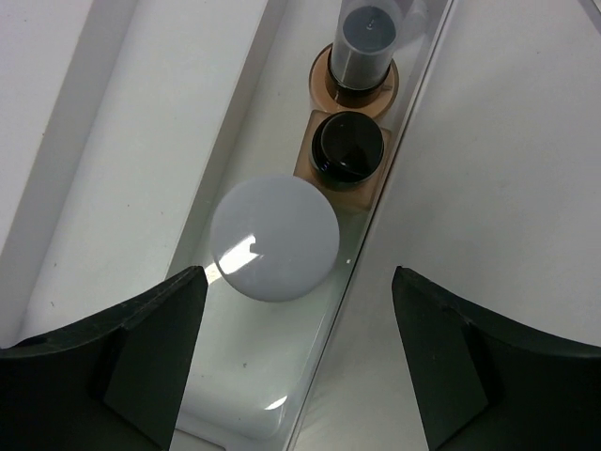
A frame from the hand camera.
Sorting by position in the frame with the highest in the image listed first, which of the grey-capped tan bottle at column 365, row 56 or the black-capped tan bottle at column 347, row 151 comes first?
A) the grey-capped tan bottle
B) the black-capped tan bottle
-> A)
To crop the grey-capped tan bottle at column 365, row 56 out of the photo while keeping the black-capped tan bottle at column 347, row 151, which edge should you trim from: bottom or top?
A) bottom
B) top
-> B)
